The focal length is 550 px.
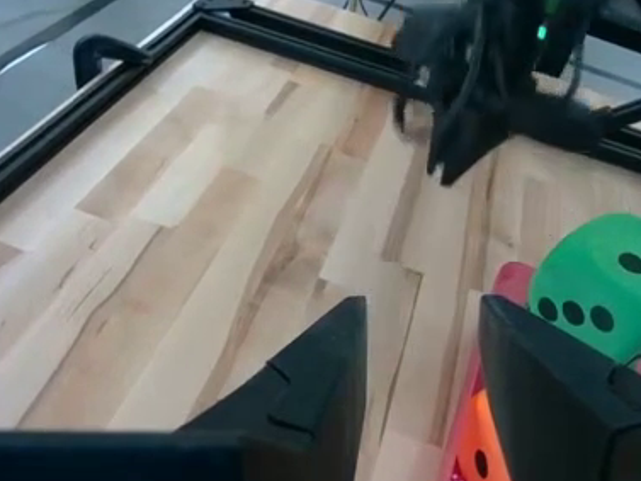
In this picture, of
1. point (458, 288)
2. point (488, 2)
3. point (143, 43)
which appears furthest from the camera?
point (143, 43)

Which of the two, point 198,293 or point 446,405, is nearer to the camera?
point 446,405

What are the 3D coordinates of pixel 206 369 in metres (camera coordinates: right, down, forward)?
(-0.081, 0.093, 0.413)

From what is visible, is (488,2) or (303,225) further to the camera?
(303,225)

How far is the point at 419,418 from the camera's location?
0.406 m

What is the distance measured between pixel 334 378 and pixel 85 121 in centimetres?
56.5

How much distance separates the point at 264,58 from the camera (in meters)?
0.703

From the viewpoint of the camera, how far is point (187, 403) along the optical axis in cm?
39.5

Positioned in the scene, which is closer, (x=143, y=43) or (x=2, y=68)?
(x=143, y=43)

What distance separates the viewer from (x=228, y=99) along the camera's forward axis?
63.4 cm

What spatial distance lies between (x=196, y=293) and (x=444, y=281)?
0.711ft

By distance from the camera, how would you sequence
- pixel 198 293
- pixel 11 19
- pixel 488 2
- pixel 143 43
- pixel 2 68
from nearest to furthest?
pixel 488 2 → pixel 198 293 → pixel 143 43 → pixel 2 68 → pixel 11 19

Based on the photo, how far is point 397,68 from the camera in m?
0.715

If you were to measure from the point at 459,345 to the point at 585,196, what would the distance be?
28.5 centimetres

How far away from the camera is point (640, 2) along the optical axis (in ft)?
2.873

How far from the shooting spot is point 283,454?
0.047 meters

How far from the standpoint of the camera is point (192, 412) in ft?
1.285

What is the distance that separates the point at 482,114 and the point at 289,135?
0.268m

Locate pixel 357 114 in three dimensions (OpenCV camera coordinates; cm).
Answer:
(4.6, -15.0, 65.3)

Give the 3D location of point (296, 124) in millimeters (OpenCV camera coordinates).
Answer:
(-25, -130, 622)

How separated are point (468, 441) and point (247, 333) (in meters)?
0.183

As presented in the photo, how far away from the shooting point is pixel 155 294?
0.450 m
